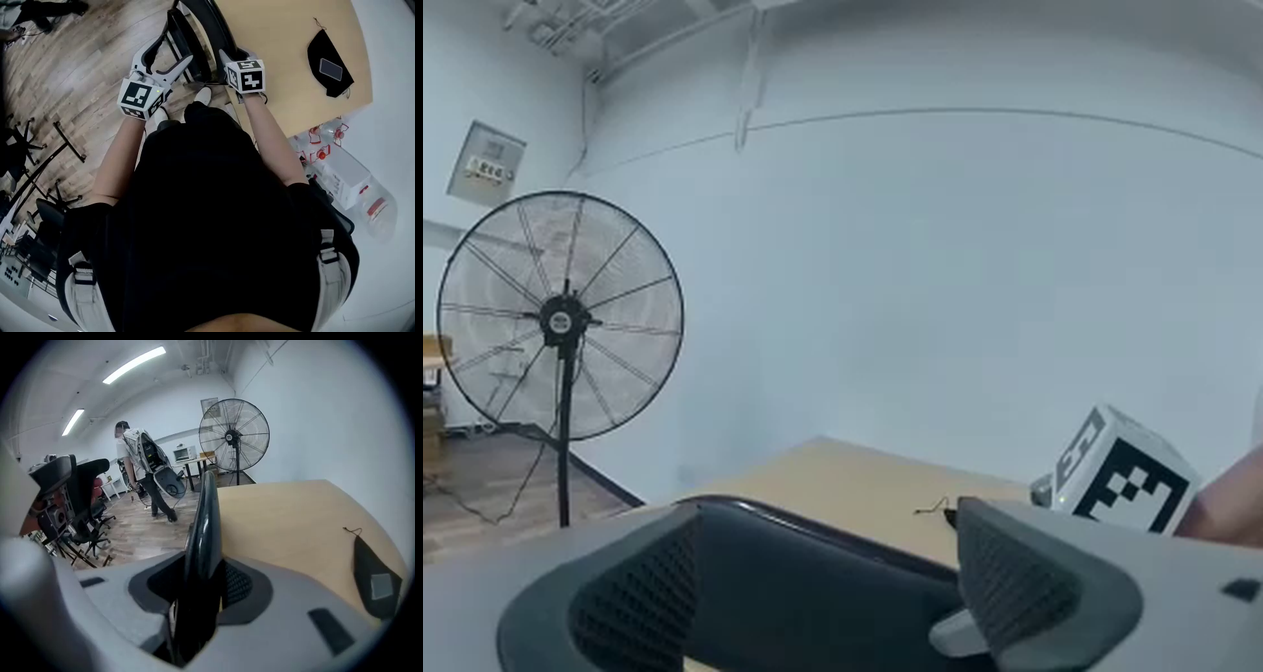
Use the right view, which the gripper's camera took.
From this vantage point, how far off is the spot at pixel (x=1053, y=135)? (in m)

1.149 m

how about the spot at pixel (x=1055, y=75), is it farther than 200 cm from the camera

no

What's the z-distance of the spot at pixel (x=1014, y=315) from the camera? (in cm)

115.3 cm

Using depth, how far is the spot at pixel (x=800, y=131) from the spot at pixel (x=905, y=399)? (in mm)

1362 mm

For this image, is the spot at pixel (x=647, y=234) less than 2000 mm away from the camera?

yes

